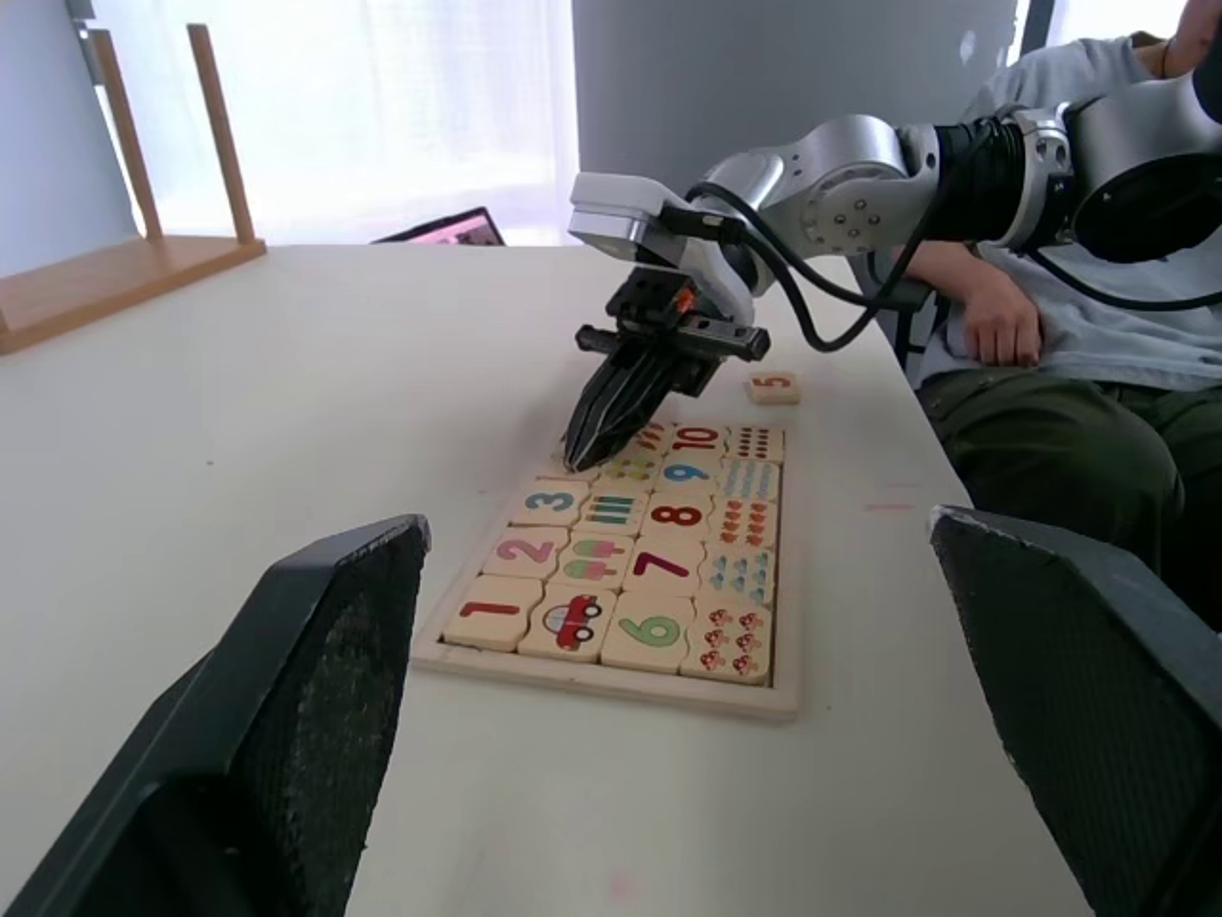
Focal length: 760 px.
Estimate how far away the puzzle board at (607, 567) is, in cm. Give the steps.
Actual span ≈ 12.2 cm
Edges: (466, 564), (778, 572)
Span in pixels = √((778 − 466)² + (572 − 564)²) = 312 px
Depth = focal length × actual span ÷ span in pixels = 760 × 12.2 ÷ 312 = 29.7 cm
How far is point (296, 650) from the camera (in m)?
0.063
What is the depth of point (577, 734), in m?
0.228
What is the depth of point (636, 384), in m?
0.369
